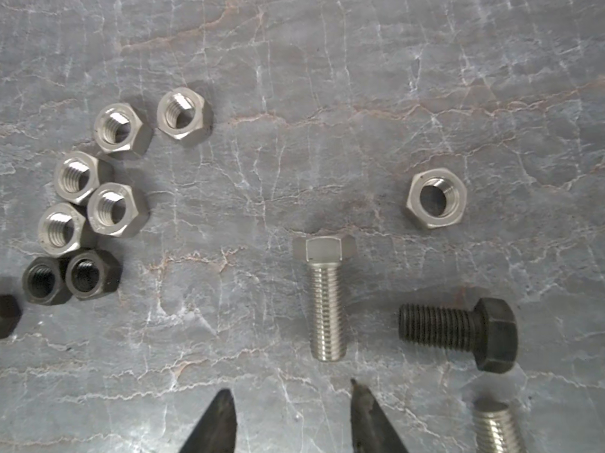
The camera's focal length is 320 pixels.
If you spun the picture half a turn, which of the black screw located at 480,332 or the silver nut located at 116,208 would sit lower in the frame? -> The silver nut.
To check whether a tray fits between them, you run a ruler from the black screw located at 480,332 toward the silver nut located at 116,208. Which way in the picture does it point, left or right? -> Left.
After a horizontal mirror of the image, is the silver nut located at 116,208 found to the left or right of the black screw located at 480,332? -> Right.
